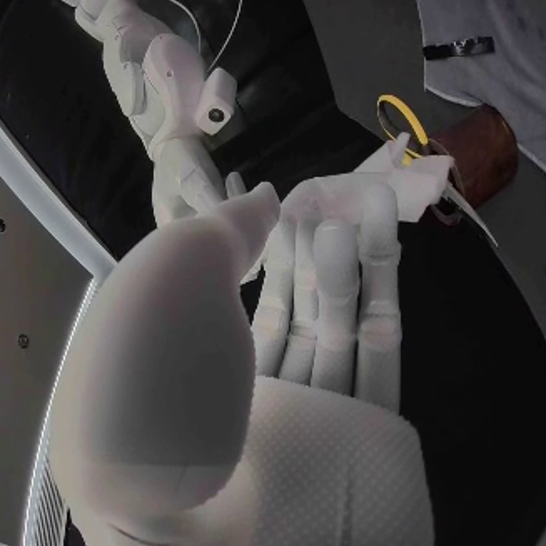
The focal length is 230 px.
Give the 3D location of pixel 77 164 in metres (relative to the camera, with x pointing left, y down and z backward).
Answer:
(1.015, -0.475, -0.846)

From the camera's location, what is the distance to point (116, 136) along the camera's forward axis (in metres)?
0.82

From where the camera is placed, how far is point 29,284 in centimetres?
66.5

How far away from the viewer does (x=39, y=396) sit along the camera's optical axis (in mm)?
599

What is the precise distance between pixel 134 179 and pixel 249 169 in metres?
0.61

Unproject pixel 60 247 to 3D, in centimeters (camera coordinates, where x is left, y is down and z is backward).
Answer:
(115.0, -11.0, -87.5)

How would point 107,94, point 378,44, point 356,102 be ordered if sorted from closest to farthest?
point 378,44 → point 356,102 → point 107,94

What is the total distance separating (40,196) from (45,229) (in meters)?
0.17

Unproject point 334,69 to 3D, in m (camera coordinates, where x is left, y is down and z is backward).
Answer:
(-0.194, -0.451, -0.537)

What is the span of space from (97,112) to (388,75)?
1128mm

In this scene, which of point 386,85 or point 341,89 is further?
point 341,89

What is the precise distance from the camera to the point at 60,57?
1.709 ft

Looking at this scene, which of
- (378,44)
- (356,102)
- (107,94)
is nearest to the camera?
(378,44)

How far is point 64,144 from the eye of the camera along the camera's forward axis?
76.2 centimetres

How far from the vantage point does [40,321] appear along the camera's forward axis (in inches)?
27.50

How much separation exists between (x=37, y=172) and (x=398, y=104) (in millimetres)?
1582

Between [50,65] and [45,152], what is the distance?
41.2 cm

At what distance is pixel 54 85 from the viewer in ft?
1.91

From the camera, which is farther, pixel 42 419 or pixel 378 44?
pixel 42 419

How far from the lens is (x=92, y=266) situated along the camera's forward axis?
1066 millimetres

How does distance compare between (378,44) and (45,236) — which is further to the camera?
(45,236)

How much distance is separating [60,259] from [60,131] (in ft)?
1.86

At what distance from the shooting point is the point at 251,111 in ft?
3.09
